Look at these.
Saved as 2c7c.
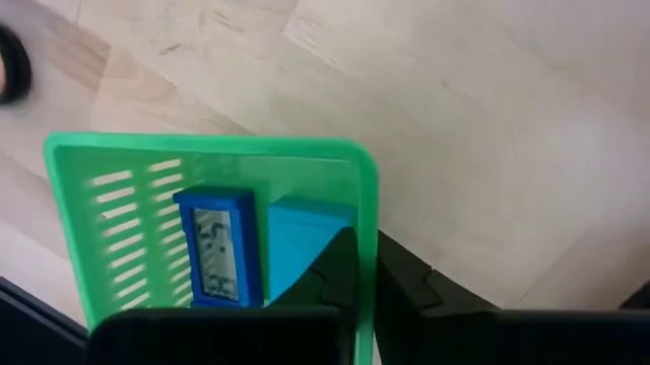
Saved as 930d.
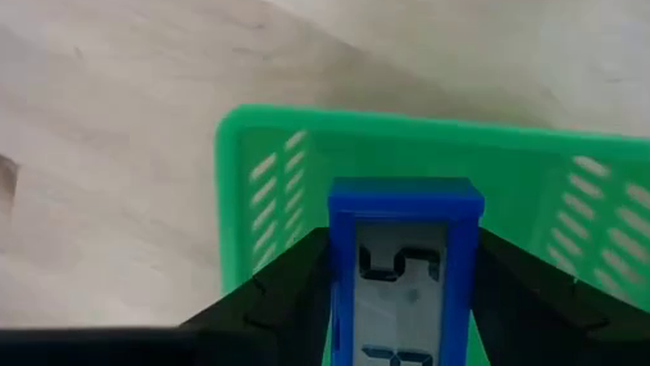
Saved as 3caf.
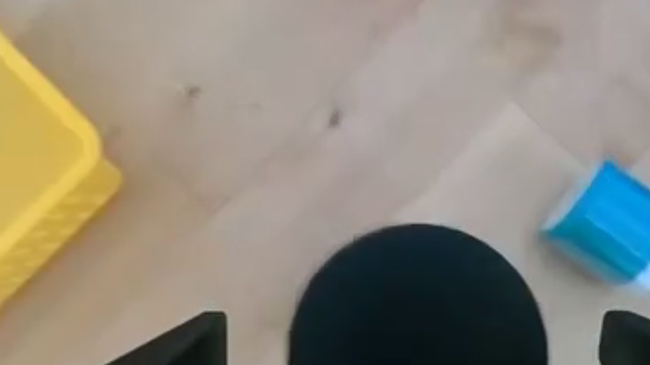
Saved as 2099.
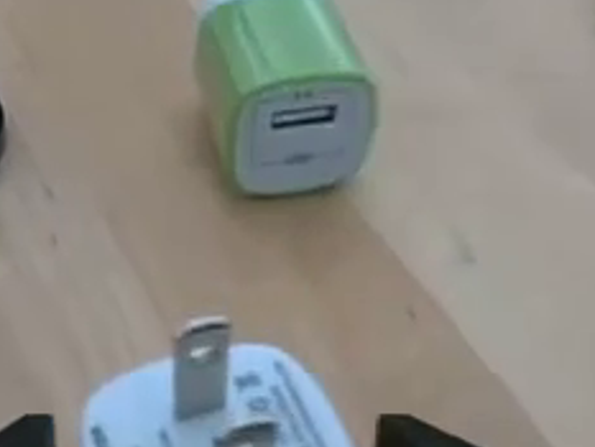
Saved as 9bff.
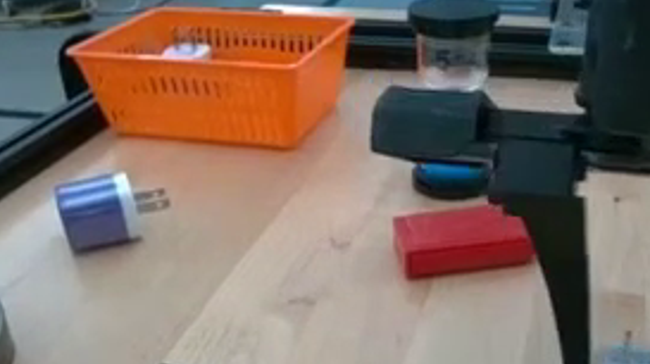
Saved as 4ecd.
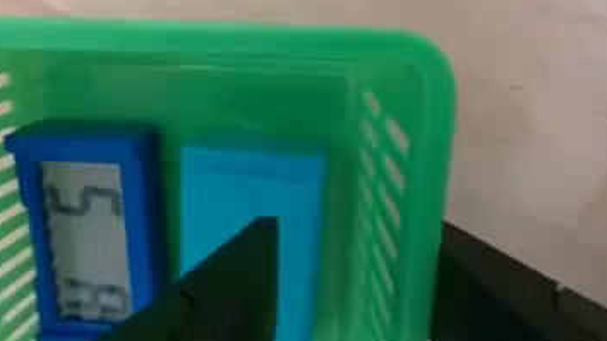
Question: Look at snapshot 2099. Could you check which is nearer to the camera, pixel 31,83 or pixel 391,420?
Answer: Pixel 391,420, it seems.

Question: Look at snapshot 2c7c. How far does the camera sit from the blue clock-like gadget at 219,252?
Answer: The depth is 0.156m.

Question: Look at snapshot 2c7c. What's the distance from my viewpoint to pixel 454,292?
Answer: Roughly 0.063m from the viewpoint.

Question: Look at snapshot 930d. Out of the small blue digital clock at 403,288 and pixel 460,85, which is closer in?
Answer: Going with the small blue digital clock at 403,288.

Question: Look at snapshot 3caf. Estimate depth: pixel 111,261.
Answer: Estimated at 0.206m.

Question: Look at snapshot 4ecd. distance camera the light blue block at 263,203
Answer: The light blue block at 263,203 sits about 0.129m away.

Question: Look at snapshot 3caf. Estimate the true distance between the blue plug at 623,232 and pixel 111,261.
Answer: 0.168m or so.

